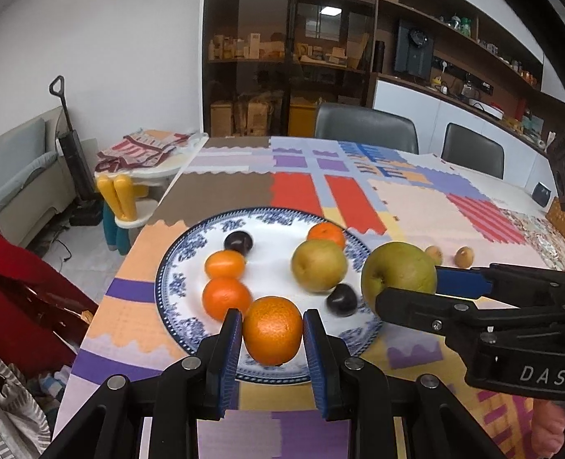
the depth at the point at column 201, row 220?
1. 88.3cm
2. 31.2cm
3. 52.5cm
2
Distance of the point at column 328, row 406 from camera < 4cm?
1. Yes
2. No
2
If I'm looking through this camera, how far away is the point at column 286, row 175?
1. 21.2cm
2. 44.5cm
2
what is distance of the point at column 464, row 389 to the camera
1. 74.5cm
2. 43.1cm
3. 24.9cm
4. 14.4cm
4
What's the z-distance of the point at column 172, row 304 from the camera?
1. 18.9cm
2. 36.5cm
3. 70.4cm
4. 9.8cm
1
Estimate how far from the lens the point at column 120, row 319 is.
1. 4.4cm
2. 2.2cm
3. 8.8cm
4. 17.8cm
4
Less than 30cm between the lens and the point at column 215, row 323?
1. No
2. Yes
2
